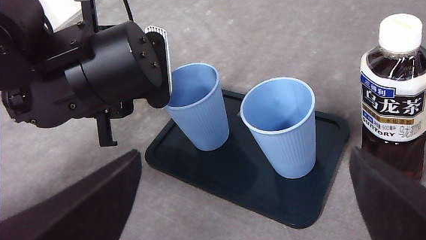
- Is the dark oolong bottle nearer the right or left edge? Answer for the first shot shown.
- right
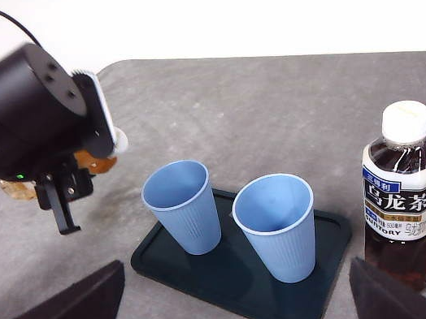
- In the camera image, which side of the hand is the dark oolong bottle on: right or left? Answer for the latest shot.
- right
